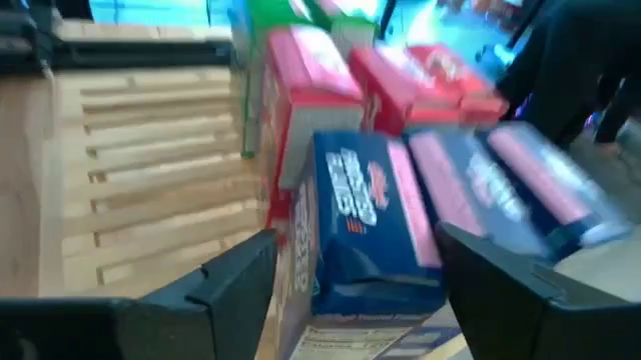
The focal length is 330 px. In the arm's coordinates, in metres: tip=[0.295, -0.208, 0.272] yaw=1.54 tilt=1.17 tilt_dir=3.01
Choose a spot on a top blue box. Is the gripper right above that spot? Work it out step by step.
Top blue box: pixel (366, 216)
Where the gripper would land: (357, 235)
Gap right in the picture ~ 0.001 m
Gap up in the picture ~ 0.003 m
Picture right, in the arm's axes = (cos(yaw), sin(yaw)) = (cos(1.54), sin(1.54)) = (0.031, 1.000)
Picture up, in the arm's axes = (-sin(yaw), cos(yaw)) = (-1.000, 0.031)
Move = gap right * picture right + gap up * picture up = 0.001 * (0.031, 1.000) + 0.003 * (-1.000, 0.031) = (-0.003, 0.001) m
Goal = tip + move = (0.295, -0.208) + (-0.003, 0.001) = (0.292, -0.207) m
Length of the move = sqrt((-0.003)**2 + 0.001**2) = 0.003 m
Lined up (within 0.02 m)? 0.003 < 0.02, so yes
